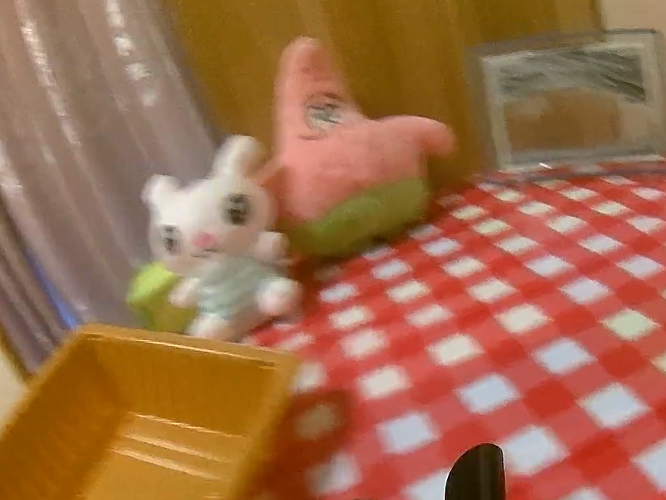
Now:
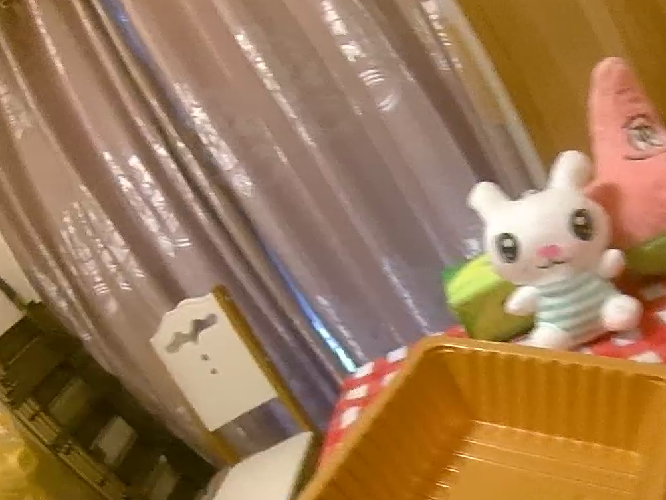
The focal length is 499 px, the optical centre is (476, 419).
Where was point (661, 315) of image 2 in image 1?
[323, 295]
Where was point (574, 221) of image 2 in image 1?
[229, 206]
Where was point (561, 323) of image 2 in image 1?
[221, 312]
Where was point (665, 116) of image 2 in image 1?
[359, 92]
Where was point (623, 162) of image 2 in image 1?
[298, 143]
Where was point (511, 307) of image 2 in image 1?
[176, 299]
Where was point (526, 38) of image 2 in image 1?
[230, 26]
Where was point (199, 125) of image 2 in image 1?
out of view
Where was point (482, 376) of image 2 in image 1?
[120, 370]
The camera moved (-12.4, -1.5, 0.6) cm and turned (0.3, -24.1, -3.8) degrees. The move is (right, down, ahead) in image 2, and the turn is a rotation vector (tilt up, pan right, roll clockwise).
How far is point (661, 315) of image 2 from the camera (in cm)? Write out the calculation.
Same point in image 1: (323, 295)
Lens distortion: too large to triangulate
Depth by eye ~ 46.5 cm
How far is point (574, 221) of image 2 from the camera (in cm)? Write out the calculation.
Same point in image 1: (229, 206)
Lens distortion: too large to triangulate
Depth by eye ~ 41.8 cm
